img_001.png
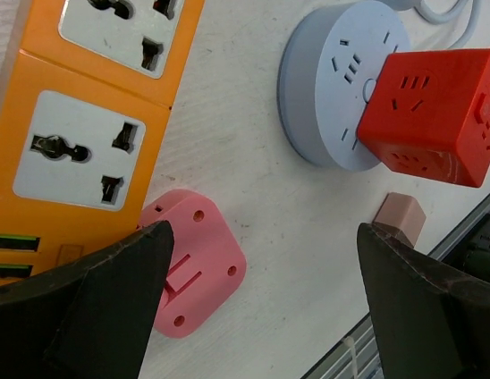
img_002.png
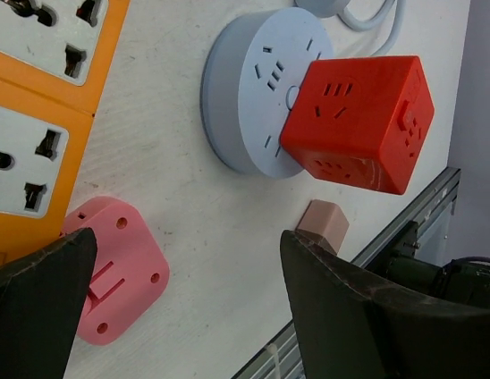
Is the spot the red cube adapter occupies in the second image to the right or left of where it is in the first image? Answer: left
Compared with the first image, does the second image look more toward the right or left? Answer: right
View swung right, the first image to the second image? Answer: yes
